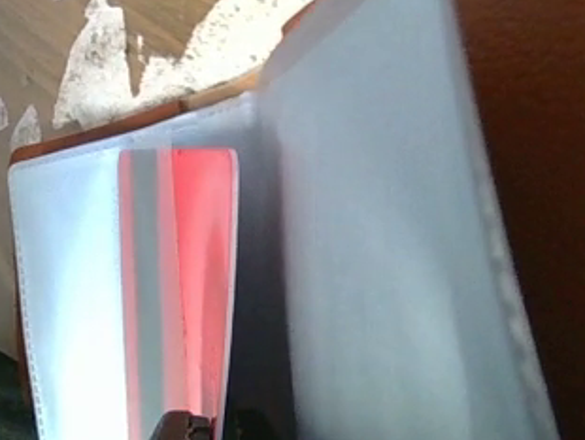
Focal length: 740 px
Between pixel column 397, row 163 and pixel column 23, row 70, the one lying at greater depth is pixel column 23, row 70.
From the camera's viewpoint, the farther of pixel column 29, row 216 and pixel column 223, row 93 is pixel column 29, row 216.
The photo places pixel column 461, row 397 at a depth of 6.7 cm.
